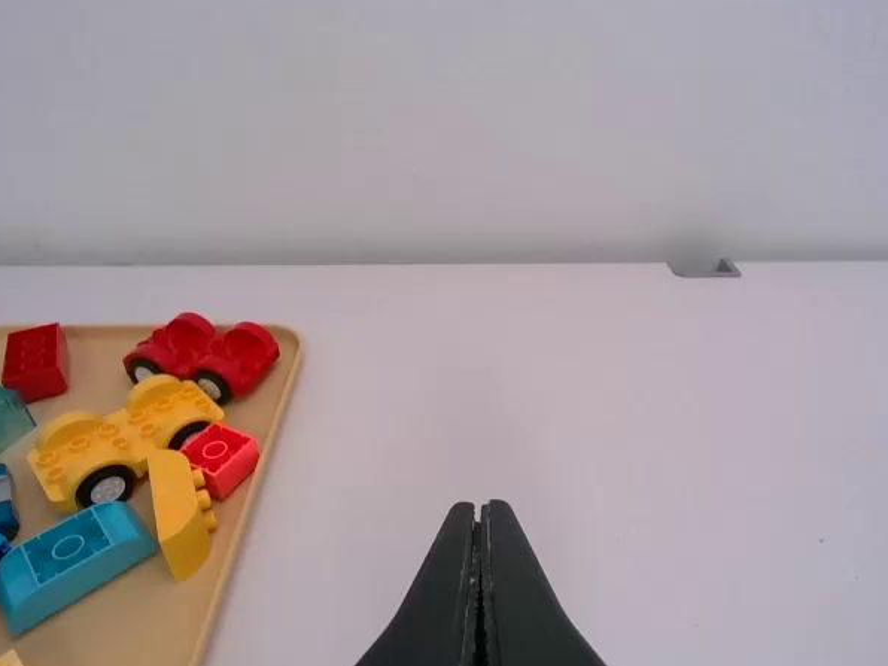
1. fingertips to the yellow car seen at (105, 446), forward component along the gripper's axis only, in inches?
Approx. 7.6 inches
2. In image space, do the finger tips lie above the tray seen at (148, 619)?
Yes
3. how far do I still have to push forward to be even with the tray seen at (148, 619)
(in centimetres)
Approx. 11.0 centimetres
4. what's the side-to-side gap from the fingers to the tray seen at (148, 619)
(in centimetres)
15.2 centimetres to the left
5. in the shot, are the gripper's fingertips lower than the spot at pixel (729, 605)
No
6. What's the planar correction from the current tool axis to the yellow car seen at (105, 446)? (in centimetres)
21.0 centimetres to the left, 13.4 centimetres down
